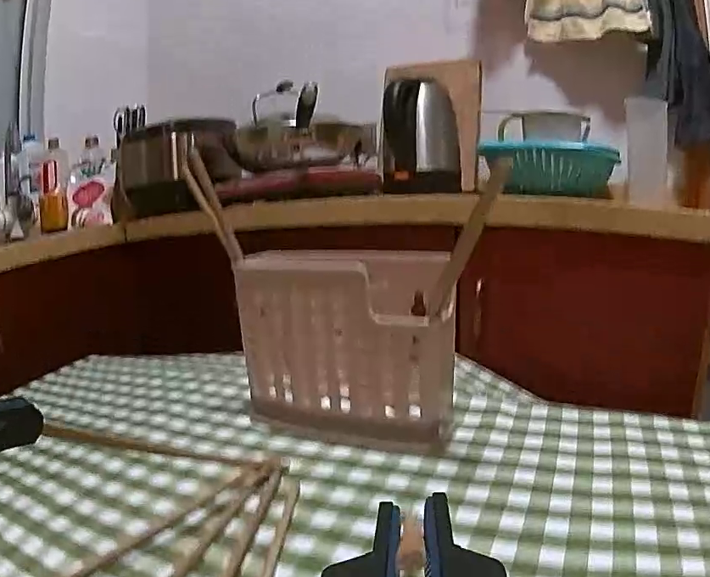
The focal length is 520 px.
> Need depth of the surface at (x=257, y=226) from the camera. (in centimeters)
89.1
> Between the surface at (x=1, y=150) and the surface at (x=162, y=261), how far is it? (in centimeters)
84.7
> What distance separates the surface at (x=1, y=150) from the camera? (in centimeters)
130.2
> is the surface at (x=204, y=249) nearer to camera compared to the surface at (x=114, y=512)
Nope.
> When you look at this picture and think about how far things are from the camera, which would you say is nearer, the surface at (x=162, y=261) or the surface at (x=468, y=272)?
surface at (x=468, y=272)
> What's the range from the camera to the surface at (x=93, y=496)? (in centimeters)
34.3
